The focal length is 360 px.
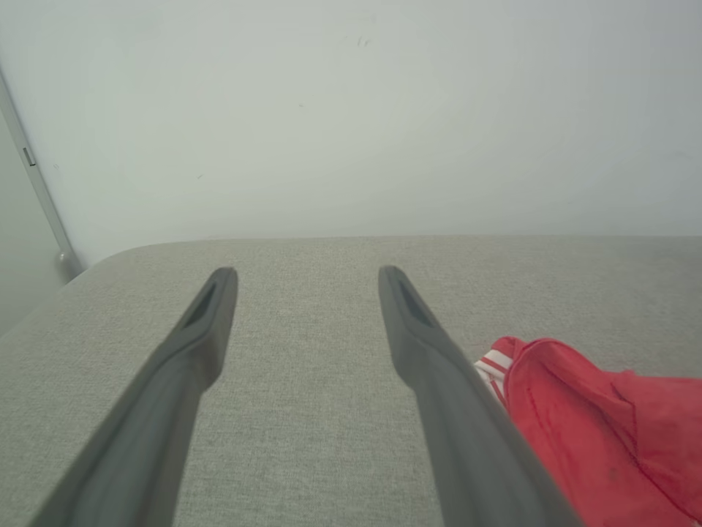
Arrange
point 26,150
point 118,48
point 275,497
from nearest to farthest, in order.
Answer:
point 275,497, point 118,48, point 26,150

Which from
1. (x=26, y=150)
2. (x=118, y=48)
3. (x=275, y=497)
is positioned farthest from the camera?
(x=26, y=150)

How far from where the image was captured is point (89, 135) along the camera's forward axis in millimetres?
648

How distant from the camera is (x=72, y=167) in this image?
682 mm

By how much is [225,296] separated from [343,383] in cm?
19.9

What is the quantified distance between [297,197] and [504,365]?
0.531m

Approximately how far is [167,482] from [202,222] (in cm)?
74.4

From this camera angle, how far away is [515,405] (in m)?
0.221

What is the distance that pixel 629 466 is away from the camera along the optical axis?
18.9 centimetres

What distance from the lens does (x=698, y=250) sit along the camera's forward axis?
450 mm

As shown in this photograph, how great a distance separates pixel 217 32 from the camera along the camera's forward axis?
56.1cm

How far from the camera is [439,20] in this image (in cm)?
55.1

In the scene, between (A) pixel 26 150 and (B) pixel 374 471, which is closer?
(B) pixel 374 471

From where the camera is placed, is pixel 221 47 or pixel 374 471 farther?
pixel 221 47

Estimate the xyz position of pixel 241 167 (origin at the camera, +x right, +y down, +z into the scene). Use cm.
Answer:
(-21.0, -18.6, 67.3)

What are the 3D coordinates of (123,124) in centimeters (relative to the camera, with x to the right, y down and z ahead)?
(-43.2, -26.5, 63.7)

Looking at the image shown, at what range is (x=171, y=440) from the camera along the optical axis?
0.204 ft

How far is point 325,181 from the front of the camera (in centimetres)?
67.9

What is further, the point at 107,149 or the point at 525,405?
the point at 107,149

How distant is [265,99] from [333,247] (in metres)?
0.321

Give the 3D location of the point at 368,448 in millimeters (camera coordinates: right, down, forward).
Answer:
(11, 116, 230)

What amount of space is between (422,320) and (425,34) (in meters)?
0.613

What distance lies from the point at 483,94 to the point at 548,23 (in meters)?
0.133
